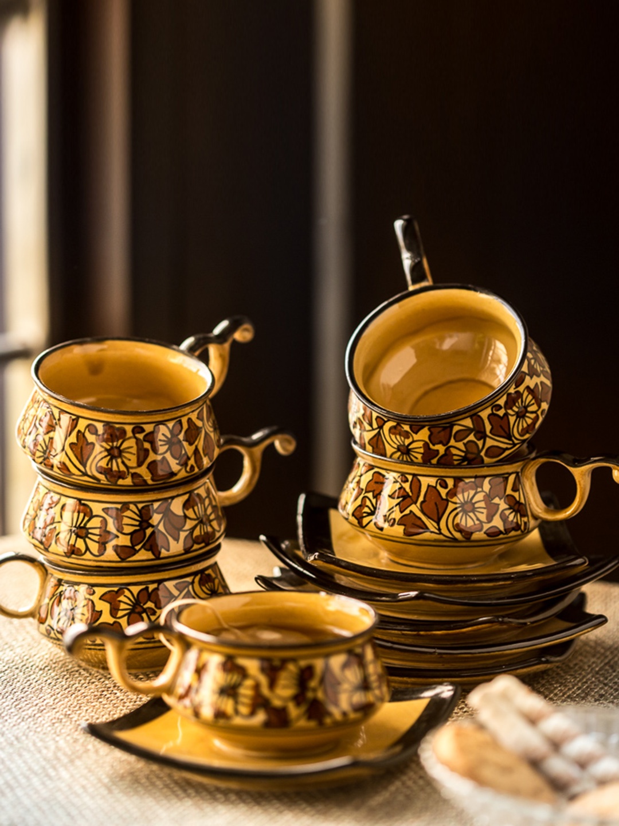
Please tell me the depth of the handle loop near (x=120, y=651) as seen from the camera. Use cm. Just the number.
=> 60.8
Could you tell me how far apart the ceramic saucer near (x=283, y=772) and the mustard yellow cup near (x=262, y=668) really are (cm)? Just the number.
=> 4.1
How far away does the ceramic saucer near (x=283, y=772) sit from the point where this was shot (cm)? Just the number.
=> 57.3
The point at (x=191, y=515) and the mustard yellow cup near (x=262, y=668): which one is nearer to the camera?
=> mustard yellow cup near (x=262, y=668)
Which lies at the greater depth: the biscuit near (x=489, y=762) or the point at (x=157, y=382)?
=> point at (x=157, y=382)
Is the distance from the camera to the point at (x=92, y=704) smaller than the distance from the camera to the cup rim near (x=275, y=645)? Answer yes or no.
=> no
